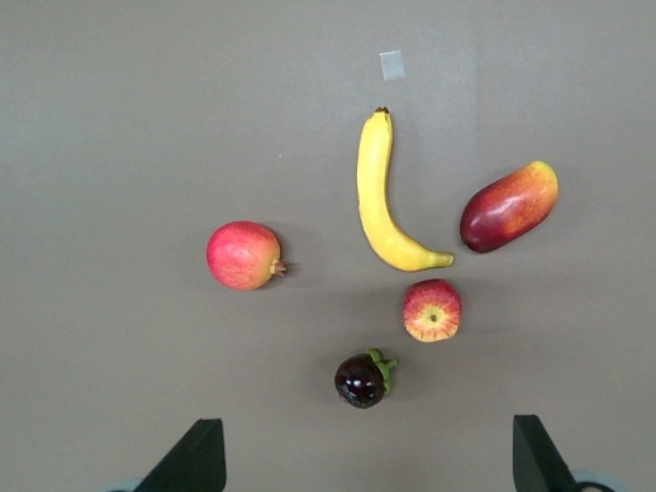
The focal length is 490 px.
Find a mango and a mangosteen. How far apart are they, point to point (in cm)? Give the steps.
Mango: pixel (508, 204), depth ≈ 50.6 cm
Mangosteen: pixel (362, 380), depth ≈ 54.4 cm
Gap in the image plane ≈ 24.6 cm
Depth gap = 54.4 - 50.6 = 3.8 cm
Distance = √(gap in the image plane² + depth gap²) = √(24.6² + 3.8²) = 24.9 cm
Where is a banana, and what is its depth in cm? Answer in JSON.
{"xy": [380, 196], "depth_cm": 53.6}
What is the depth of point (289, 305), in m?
0.591
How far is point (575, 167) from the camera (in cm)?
55.1
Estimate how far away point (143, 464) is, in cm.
63.4
